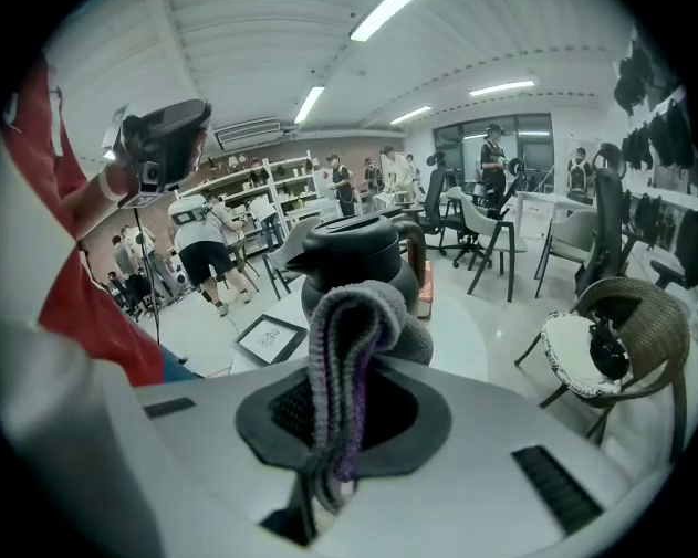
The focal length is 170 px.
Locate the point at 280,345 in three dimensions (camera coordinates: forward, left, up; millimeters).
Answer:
(308, 137, -133)

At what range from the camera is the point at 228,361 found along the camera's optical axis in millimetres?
1180

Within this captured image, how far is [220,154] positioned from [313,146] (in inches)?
91.25

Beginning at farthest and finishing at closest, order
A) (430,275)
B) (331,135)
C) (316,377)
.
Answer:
1. (331,135)
2. (430,275)
3. (316,377)

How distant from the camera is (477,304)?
1.123 m

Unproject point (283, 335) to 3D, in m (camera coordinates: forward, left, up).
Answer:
(0.332, 0.138, -0.120)

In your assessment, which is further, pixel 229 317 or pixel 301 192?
pixel 301 192

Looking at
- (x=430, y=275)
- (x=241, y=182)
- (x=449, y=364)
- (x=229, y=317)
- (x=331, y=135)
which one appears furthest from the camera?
(x=331, y=135)

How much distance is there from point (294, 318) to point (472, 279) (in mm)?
1661

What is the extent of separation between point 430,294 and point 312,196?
4.117 m

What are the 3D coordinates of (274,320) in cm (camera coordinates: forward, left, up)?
(38.0, 18.0, -10.3)

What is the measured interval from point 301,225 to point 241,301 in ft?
5.256

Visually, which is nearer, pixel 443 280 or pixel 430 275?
pixel 430 275

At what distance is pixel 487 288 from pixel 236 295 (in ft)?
9.775

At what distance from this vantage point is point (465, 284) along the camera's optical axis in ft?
4.440

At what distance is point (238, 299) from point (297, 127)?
13.141 feet

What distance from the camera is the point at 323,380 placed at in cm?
7.0

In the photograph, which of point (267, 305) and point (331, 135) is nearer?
point (267, 305)

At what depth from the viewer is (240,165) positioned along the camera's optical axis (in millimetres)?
2704

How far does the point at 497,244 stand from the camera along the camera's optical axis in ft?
3.077

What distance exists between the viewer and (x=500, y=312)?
99.0cm

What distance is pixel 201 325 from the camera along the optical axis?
1.673 meters

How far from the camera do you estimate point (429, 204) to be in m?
1.577
